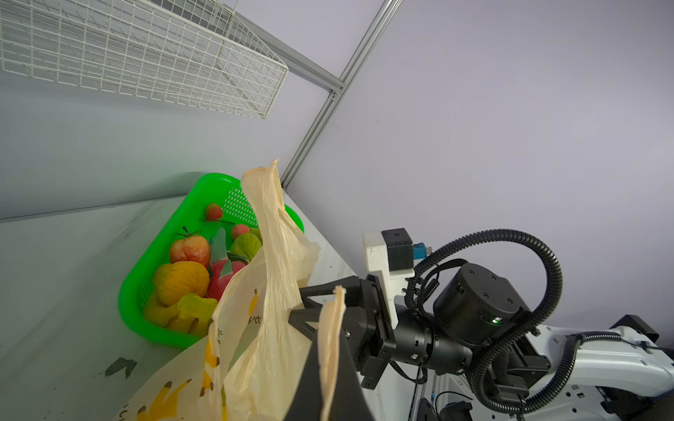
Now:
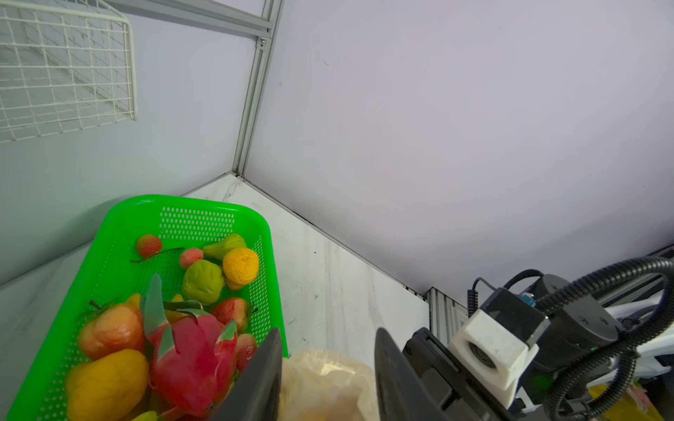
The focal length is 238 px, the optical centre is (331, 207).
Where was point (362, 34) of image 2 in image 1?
[410, 108]
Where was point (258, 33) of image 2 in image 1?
[334, 88]
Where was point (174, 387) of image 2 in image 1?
hidden
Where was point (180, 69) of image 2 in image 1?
[276, 98]
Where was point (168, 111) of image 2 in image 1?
[258, 123]
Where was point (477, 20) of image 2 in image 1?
[499, 119]
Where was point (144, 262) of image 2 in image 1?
[206, 223]
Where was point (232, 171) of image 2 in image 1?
[278, 182]
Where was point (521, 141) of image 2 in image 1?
[525, 219]
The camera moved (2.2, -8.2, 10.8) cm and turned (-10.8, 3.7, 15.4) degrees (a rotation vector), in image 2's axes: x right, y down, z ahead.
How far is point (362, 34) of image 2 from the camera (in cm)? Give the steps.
Same point in image 1: (410, 108)
Lens distortion: small, but non-square pixels can throw off triangulation
Estimated depth ≈ 53.3 cm
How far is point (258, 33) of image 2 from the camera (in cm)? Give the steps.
Same point in image 1: (334, 88)
Lens distortion: small, but non-square pixels can throw off triangulation
Estimated depth ≈ 54.3 cm
